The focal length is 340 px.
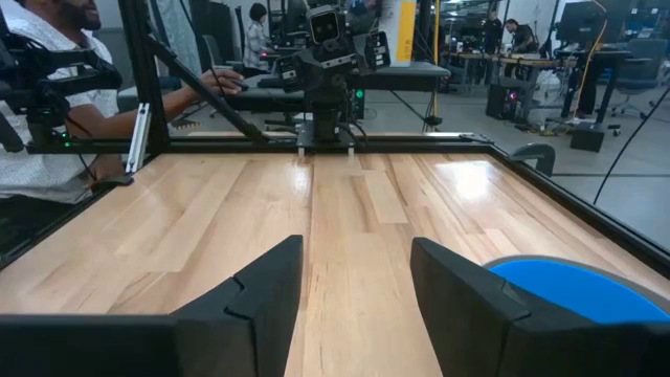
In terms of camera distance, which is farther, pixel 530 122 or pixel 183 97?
pixel 530 122

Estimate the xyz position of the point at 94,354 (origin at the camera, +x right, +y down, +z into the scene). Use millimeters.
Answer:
(-24, 17, 34)

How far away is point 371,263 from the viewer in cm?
38.2

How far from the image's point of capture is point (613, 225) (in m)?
0.438

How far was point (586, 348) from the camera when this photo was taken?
0.043 metres

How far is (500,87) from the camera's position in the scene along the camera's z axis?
185.54 inches

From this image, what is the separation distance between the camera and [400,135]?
0.818 meters

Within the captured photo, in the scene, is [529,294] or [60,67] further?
[60,67]

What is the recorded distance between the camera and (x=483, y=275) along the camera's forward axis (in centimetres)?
7.6

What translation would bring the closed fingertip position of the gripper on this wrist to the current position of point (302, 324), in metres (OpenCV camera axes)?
(-0.038, 0.100, 0.190)

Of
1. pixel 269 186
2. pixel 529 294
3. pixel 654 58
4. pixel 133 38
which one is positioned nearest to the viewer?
pixel 529 294

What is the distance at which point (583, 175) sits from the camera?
3381 mm

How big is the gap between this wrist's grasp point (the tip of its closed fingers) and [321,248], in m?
0.304

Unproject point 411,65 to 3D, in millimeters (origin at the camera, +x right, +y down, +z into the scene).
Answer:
(277, -438, 1184)

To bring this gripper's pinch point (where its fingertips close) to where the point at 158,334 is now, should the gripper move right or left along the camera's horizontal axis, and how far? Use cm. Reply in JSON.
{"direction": "left", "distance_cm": 2.8}

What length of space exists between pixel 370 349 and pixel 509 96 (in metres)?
5.265

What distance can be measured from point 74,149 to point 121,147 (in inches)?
3.79

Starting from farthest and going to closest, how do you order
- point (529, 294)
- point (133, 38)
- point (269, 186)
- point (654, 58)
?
point (654, 58), point (133, 38), point (269, 186), point (529, 294)

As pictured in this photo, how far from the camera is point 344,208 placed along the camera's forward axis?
1.653ft

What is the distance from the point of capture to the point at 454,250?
410 millimetres

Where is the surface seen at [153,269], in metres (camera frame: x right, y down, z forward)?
(-0.196, 0.086, 0.369)

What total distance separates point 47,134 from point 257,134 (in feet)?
1.438

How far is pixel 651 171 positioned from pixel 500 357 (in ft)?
15.771

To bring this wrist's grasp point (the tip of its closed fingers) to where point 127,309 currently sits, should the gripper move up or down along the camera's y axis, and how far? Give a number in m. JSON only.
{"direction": "down", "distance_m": 0.092}

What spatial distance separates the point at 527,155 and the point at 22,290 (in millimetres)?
816

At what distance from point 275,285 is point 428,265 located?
4.2 cm

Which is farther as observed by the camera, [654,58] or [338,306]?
[654,58]
